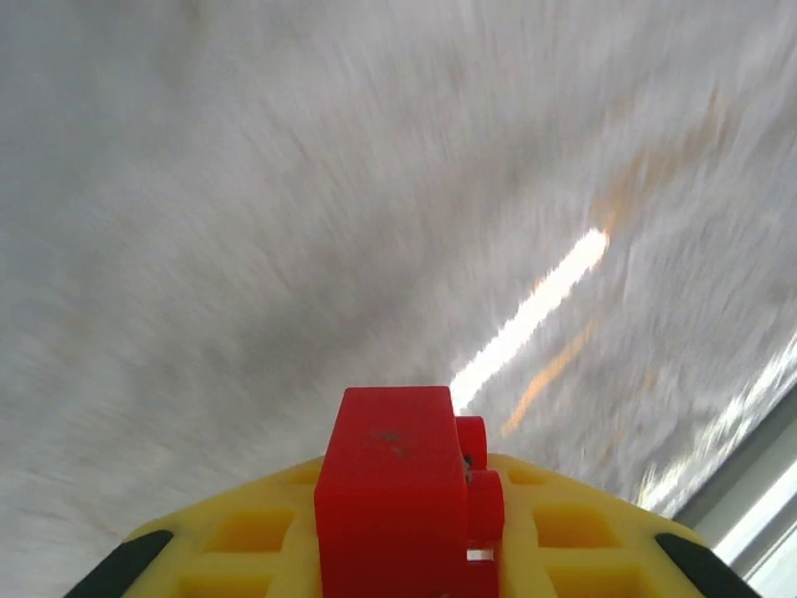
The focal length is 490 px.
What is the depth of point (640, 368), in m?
0.145
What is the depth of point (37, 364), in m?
0.123
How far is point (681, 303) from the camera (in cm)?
14.4
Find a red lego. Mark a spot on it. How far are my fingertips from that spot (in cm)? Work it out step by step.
Where the fingertips would meet: at (411, 483), depth ~ 9.3 cm
Red lego: at (392, 492), depth ~ 6.0 cm
Forward = object depth - fingertip depth = 6.0 - 9.3 = -3.3 cm
Right of the fingertips ~ -0.3 cm
Down from the fingertips ~ -1.1 cm
Straight-line distance = sqrt(forward**2 + right**2 + down**2) = sqrt((-3.3)**2 + (-0.3)**2 + (-1.1)**2) = 3.5 cm
